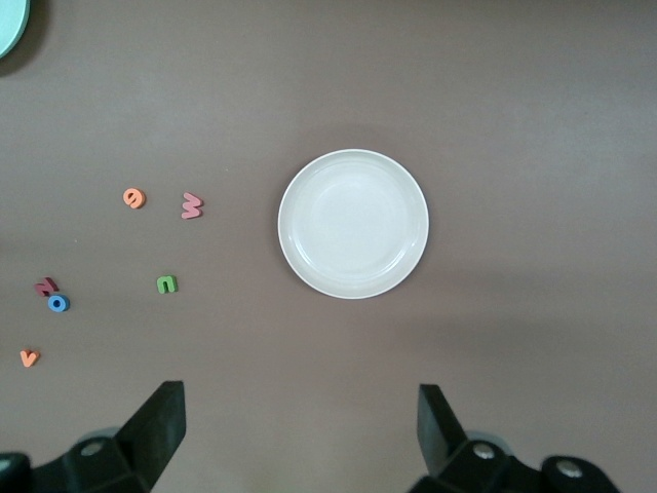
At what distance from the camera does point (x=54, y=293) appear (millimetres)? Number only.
568
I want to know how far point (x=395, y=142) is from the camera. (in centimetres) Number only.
52.7
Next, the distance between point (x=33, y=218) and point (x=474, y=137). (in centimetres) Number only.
61.9
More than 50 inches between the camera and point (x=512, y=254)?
no
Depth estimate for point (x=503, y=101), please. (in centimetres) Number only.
51.5
